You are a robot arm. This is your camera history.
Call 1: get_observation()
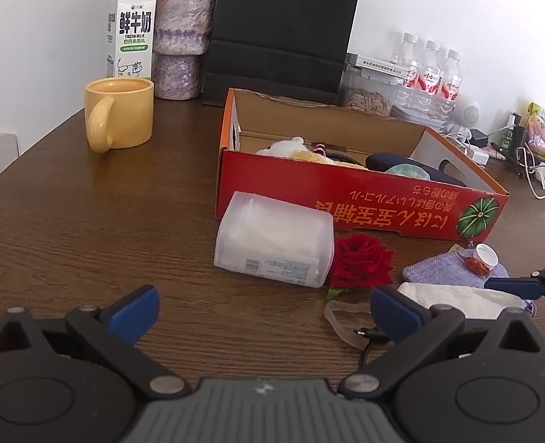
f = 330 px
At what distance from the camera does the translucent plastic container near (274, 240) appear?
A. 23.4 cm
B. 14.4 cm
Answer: A.
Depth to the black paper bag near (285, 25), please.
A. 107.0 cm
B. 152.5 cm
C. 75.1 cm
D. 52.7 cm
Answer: D.
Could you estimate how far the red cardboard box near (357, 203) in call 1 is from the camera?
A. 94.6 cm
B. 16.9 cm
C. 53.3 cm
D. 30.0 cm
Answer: D.
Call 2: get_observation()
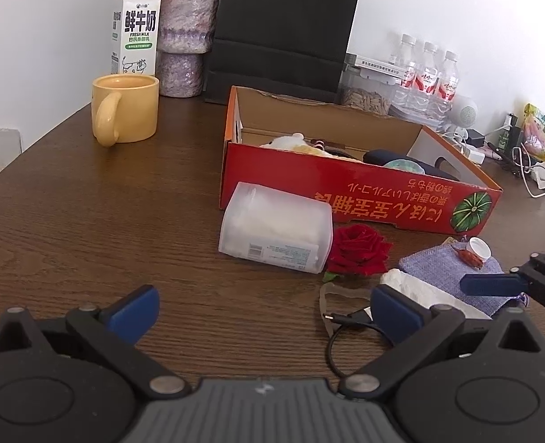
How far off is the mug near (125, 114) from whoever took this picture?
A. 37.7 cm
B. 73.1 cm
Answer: A.
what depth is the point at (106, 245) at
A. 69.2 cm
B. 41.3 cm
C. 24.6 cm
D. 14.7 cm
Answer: C.
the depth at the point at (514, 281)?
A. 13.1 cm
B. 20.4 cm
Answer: B.
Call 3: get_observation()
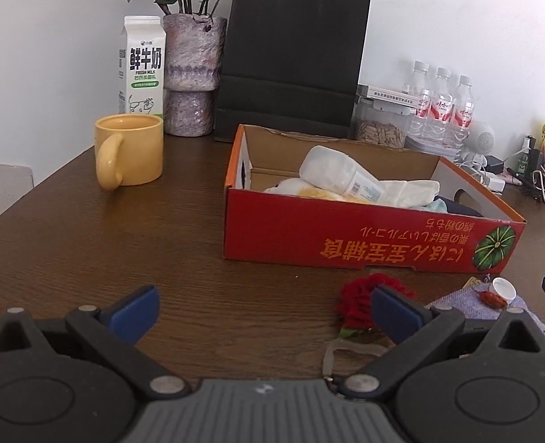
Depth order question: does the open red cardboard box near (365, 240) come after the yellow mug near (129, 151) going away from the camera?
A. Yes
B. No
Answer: B.
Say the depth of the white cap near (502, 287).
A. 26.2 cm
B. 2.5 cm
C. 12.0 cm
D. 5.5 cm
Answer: A.
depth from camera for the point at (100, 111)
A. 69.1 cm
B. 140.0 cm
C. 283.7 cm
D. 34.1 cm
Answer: A.
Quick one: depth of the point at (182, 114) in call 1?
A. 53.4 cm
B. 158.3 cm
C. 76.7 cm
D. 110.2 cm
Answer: A.
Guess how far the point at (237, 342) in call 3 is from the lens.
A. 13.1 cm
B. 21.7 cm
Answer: B.
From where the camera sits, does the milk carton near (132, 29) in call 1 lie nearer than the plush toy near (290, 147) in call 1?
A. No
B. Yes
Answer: A.
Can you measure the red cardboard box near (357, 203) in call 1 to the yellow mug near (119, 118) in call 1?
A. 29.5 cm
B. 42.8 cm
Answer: A.
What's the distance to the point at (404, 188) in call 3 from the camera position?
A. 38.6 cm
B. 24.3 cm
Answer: A.
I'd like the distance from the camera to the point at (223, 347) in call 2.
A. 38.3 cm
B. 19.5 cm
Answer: B.
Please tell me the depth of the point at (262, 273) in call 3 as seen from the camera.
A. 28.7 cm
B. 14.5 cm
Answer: A.
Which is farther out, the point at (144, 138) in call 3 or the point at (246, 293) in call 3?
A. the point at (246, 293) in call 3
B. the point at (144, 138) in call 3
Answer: B.
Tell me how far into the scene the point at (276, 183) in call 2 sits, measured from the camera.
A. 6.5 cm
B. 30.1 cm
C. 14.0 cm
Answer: B.
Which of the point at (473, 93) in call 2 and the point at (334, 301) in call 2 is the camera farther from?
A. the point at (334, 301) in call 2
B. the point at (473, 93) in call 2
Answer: B.
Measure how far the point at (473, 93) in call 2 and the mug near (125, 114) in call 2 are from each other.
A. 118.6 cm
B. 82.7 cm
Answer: B.
